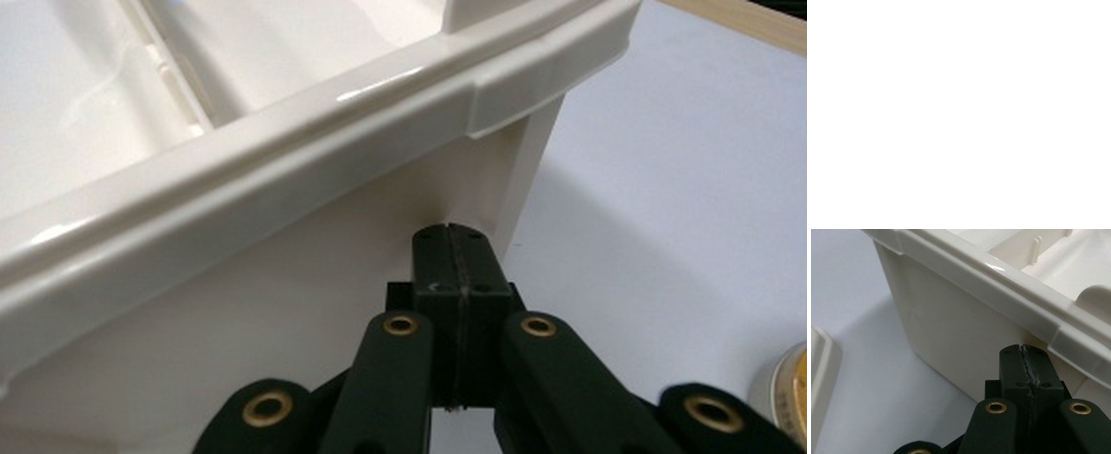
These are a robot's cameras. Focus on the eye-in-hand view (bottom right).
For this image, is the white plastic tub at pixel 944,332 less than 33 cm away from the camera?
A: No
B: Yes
B: Yes
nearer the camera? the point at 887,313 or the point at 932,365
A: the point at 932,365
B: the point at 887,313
A: the point at 932,365
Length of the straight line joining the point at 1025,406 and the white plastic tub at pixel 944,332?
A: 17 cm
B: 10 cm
B: 10 cm
